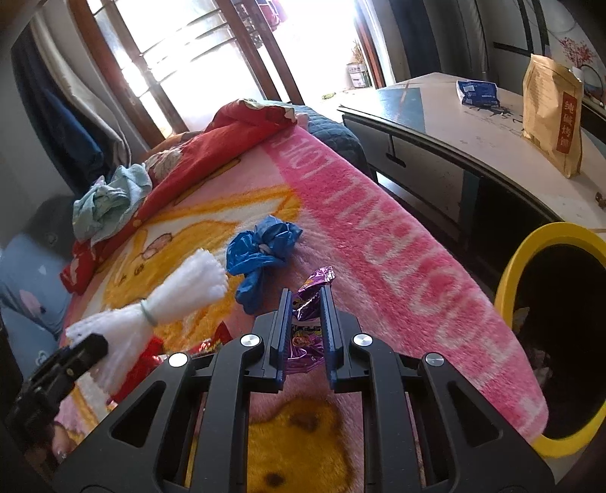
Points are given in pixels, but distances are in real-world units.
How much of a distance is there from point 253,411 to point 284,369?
99 millimetres

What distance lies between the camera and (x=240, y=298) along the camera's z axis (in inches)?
6.91

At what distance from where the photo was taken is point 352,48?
1974 mm

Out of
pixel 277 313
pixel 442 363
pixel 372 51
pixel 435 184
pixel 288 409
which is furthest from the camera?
pixel 372 51

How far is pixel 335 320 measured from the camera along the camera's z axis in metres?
0.093

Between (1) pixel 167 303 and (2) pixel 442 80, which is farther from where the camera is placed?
(2) pixel 442 80

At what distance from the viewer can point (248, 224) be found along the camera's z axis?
0.903 feet

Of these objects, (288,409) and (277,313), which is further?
(288,409)

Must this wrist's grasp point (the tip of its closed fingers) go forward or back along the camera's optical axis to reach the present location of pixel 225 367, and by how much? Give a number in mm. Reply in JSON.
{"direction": "back", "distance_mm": 64}

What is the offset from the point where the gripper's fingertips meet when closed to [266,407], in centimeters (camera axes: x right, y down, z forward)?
(-2.7, 8.1, 0.4)

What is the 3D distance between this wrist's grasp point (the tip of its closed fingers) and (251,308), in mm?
70

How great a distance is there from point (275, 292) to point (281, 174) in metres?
0.188

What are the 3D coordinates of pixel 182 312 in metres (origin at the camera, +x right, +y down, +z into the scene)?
(-0.085, 0.051, 0.145)

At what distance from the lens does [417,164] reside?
63.2 centimetres

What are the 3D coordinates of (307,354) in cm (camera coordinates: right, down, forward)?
(0.3, 6.6, 12.6)

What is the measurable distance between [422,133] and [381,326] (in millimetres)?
579

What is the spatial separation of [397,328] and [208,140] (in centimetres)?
50.7

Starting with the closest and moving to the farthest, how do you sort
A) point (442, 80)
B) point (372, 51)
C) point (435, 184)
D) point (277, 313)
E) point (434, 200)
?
point (277, 313), point (435, 184), point (434, 200), point (442, 80), point (372, 51)

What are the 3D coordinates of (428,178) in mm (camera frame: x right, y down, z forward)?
(380, -191, 615)

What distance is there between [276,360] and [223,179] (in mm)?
377

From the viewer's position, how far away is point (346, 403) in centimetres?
12.0

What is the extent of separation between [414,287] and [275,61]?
1.645m

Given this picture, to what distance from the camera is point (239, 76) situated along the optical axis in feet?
4.040

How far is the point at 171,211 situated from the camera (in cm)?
40.6

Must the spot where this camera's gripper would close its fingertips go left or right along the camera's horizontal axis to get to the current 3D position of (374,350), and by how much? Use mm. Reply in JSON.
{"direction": "right", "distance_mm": 24}

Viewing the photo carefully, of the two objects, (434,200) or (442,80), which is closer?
(434,200)

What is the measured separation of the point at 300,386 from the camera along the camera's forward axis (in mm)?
138
